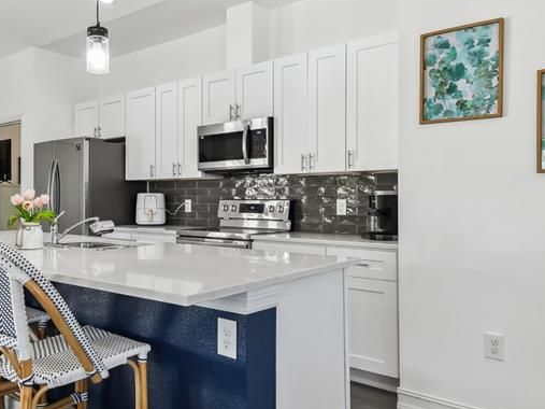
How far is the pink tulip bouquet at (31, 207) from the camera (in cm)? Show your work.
Edges: (10, 217), (56, 217)
Physical size ≈ 23.9 cm
Size in the image = 56 - 10 = 46 px
Focal length ≈ 520 px
Distance = focal length × physical size / size in the image = 520 × 23.9 / 46 = 270.2 cm
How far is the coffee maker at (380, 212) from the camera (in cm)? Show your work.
Edges: (380, 190), (380, 240)
Physical size ≈ 32.4 cm
Size in the image = 240 - 190 = 50 px
Distance = focal length × physical size / size in the image = 520 × 32.4 / 50 = 337.0 cm
